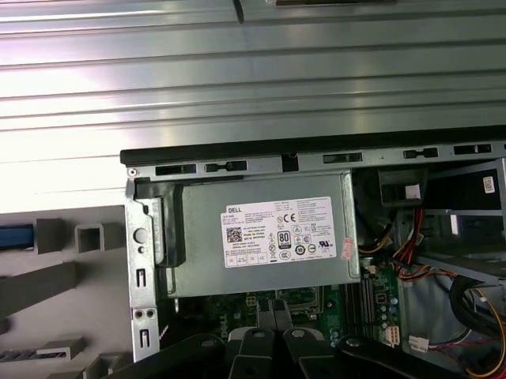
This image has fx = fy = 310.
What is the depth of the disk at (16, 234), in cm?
29.7
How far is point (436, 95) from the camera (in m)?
0.390
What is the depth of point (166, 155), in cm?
20.6
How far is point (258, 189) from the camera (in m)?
0.216
